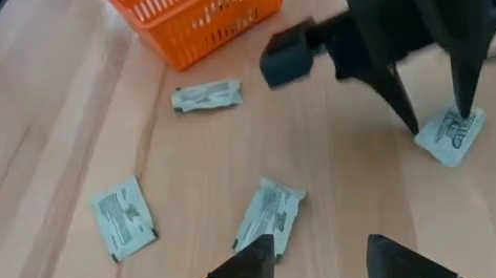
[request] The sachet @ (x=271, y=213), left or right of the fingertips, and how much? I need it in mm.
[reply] 21 to the left
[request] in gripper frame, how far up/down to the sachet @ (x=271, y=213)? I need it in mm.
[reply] 38 down
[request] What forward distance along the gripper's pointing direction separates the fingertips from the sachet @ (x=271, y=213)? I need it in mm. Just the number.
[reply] 110
